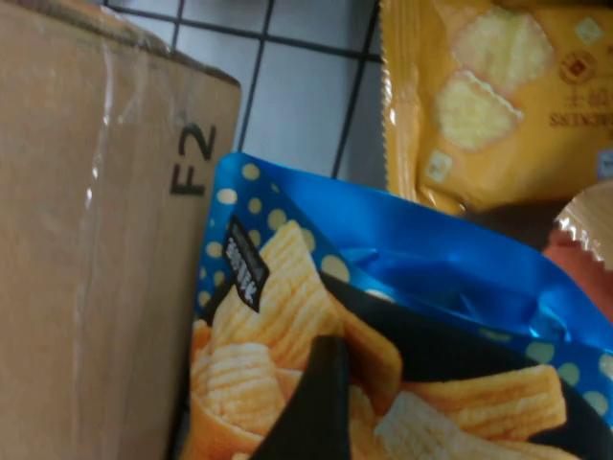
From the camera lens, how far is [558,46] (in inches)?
5.76

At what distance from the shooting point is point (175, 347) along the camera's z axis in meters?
0.229

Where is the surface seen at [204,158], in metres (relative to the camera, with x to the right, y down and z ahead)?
(-0.036, -0.029, 0.210)

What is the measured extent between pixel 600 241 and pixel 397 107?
0.214 ft

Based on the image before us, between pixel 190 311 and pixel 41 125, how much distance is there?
0.106 meters

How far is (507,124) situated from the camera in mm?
154

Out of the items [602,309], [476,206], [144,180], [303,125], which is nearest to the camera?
[602,309]

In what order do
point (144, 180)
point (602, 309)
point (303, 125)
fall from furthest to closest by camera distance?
point (303, 125) → point (144, 180) → point (602, 309)

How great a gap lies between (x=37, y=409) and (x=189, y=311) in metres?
0.072

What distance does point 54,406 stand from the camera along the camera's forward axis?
0.578 feet

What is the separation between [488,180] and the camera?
158 mm

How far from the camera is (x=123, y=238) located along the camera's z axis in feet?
0.599

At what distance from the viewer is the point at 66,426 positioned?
7.23 inches

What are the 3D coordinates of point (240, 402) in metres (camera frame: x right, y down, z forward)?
(-0.009, 0.024, 0.086)

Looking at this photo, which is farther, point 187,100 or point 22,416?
point 187,100

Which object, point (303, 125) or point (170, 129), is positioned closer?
point (170, 129)

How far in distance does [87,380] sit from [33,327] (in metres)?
0.034

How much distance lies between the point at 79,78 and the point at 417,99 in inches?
3.60

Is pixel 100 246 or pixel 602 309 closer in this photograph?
pixel 602 309

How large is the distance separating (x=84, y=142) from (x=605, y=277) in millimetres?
137

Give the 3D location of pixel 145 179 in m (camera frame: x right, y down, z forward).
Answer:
(-0.050, -0.019, 0.184)

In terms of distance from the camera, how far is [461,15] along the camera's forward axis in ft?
0.520

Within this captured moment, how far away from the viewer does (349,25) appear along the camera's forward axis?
0.201 metres
